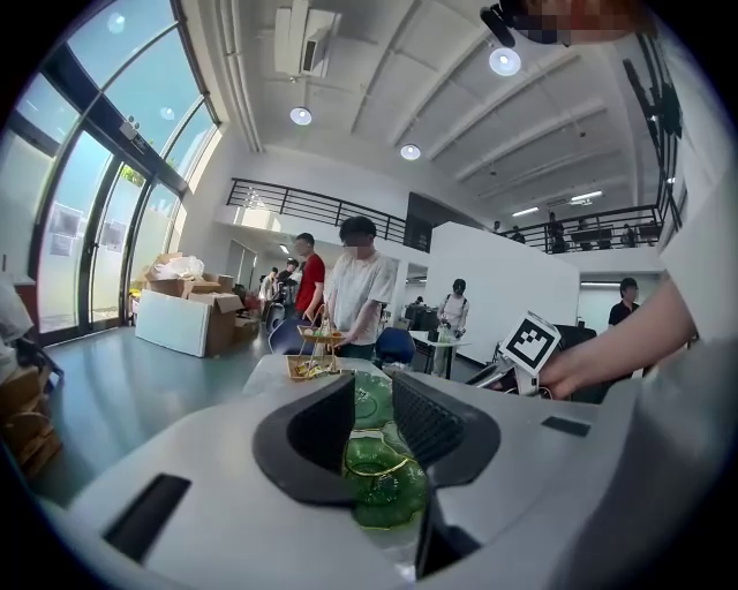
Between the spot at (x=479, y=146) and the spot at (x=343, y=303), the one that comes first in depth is the spot at (x=343, y=303).
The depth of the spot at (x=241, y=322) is 283 cm.
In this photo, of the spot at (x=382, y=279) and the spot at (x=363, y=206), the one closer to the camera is the spot at (x=382, y=279).
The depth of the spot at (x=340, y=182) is 448 cm.
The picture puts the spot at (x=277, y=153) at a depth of 376 cm.
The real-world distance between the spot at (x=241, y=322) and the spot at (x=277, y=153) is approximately 454 cm.
